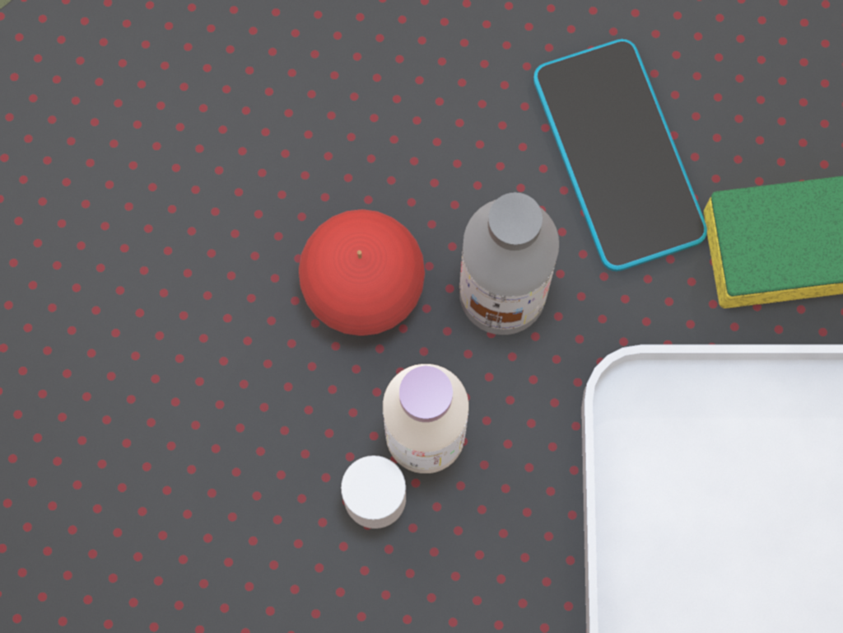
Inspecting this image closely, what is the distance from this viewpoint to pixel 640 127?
1.188 m

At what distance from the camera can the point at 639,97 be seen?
1.193 m

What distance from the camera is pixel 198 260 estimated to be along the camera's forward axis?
117.5cm

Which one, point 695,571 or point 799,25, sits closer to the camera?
point 695,571

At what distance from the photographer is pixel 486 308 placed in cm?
110.8

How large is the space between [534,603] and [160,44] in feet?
1.449

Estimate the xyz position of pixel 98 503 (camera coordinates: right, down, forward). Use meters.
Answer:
(-0.202, 0.116, 1.137)

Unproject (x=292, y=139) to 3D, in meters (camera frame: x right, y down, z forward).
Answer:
(-0.085, -0.116, 1.195)

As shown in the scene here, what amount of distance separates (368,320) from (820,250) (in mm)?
287

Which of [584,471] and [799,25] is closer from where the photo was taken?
[584,471]

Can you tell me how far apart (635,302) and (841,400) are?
5.66 inches

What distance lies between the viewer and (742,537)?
1.129 metres

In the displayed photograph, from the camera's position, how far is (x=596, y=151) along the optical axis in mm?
1184

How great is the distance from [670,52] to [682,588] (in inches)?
13.92

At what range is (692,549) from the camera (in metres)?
1.127

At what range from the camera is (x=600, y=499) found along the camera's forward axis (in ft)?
3.723
